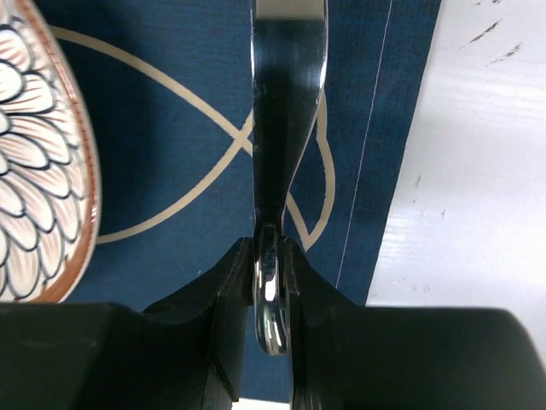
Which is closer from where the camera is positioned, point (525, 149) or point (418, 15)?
point (418, 15)

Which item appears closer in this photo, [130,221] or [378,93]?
[378,93]

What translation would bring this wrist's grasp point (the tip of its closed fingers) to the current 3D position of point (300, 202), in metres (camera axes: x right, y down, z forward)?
(0.016, -0.019, 0.015)

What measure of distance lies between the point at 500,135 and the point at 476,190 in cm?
2.7

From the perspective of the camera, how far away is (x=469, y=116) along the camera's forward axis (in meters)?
0.146

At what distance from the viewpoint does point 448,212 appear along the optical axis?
6.52 inches

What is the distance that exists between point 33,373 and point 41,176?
6.24 inches

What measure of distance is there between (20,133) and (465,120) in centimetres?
20.0

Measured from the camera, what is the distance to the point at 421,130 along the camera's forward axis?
0.150m

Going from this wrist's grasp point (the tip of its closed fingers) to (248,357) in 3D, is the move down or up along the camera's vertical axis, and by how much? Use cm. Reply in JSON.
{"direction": "down", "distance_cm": 7.8}

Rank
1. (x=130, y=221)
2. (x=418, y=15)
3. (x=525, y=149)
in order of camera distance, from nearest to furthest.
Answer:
(x=418, y=15), (x=525, y=149), (x=130, y=221)

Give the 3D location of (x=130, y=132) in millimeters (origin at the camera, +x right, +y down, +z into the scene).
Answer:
(-69, -32, 154)

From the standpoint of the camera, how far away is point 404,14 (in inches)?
5.13

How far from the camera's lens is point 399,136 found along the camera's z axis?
0.490 feet

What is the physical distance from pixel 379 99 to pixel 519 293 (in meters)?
0.138

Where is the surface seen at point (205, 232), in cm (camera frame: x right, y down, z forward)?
(-3.9, 1.6, 17.4)

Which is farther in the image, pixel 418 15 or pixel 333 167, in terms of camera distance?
pixel 333 167

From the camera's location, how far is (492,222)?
167 mm

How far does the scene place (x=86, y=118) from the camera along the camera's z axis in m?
0.120

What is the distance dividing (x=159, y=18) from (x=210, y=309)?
120 millimetres

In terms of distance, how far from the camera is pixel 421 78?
13.9 centimetres

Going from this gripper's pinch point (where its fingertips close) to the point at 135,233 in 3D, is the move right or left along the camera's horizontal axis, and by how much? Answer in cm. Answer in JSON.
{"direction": "left", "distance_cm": 7.1}

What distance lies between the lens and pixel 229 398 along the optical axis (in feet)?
0.273

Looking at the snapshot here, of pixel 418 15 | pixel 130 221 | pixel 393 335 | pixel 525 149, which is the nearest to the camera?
pixel 393 335

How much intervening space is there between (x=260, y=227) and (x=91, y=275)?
4.68 inches

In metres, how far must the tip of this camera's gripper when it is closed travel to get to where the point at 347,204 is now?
0.045

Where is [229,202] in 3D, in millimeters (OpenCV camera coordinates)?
(-25, 0, 166)
